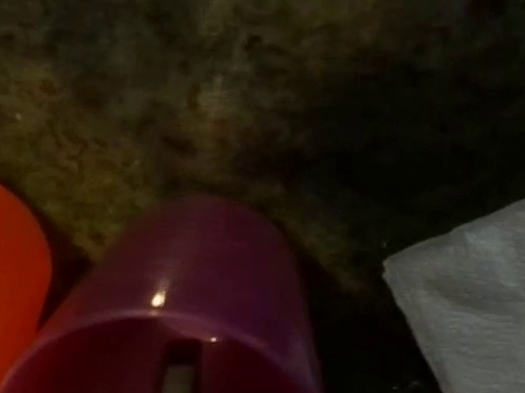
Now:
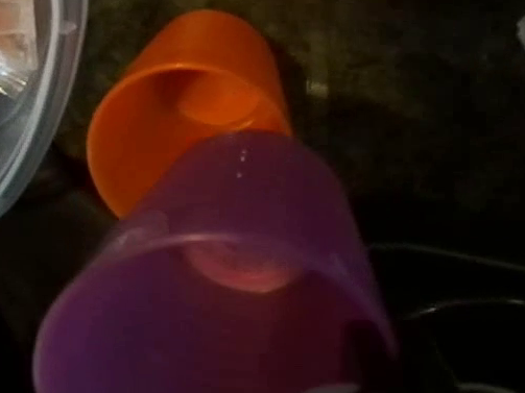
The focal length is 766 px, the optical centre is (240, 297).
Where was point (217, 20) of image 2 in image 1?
out of view
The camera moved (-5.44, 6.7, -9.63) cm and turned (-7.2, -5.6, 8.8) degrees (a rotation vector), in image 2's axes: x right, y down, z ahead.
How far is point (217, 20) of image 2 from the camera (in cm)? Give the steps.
Match in image 1: out of view, so can't triangulate
Depth by eye ~ 31.2 cm
